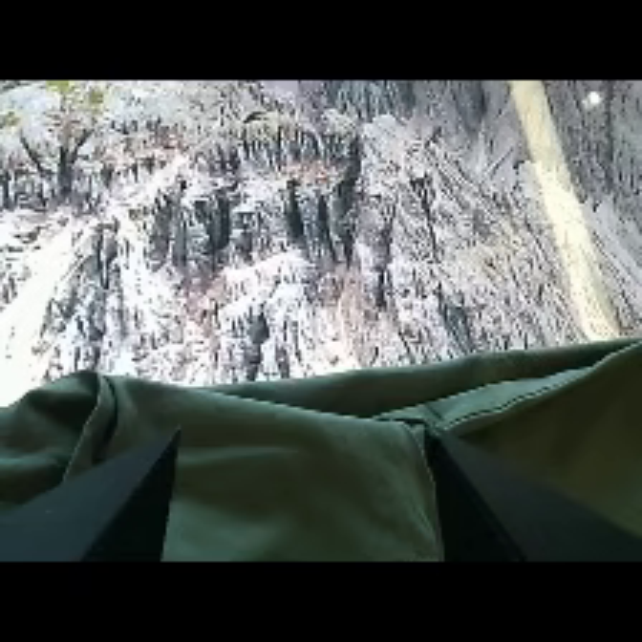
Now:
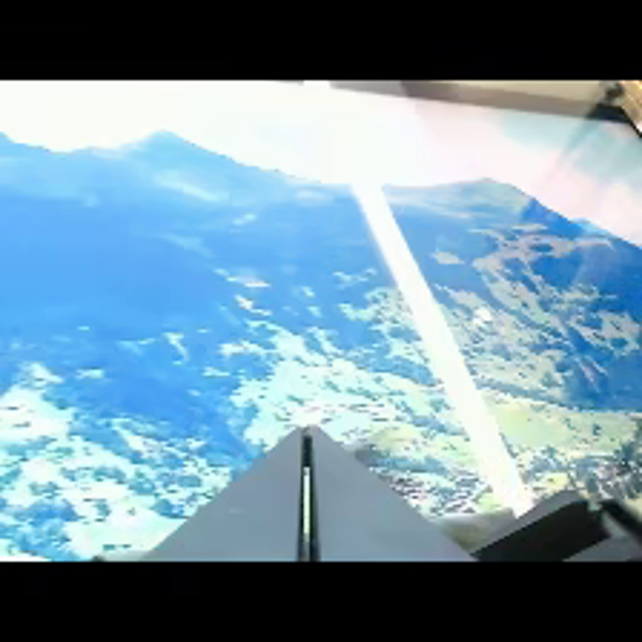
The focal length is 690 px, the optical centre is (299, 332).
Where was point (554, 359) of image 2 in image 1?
out of view
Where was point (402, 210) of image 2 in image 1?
out of view
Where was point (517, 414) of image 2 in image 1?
out of view
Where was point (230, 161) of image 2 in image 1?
out of view
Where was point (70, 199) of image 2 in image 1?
out of view
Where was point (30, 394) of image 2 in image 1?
out of view
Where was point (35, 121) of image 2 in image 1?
out of view
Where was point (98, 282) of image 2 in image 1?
out of view
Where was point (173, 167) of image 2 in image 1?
out of view
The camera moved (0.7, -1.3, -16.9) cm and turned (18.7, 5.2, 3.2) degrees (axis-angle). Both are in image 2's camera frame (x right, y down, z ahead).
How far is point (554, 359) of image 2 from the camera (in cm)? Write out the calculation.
Match in image 1: out of view, so can't triangulate
Depth ≈ 73.2 cm
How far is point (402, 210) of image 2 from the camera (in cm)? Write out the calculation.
Match in image 1: out of view, so can't triangulate
Depth ≈ 78.4 cm
